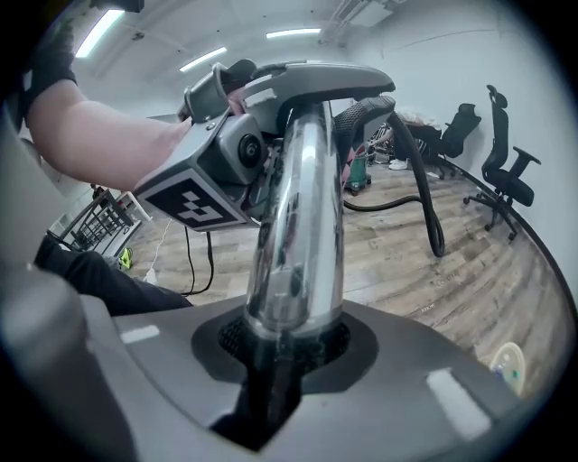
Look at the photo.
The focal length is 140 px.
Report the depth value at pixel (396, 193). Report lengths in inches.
Estimated at 43.0 inches.
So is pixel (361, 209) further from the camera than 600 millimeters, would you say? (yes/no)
yes
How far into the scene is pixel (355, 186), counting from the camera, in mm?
Depth: 1168 millimeters.
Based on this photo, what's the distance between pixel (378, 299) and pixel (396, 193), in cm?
Roughly 105.0 centimeters.
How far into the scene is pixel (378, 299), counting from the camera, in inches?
That's 21.6 inches.
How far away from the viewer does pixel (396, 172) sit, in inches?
The depth is 54.6 inches.
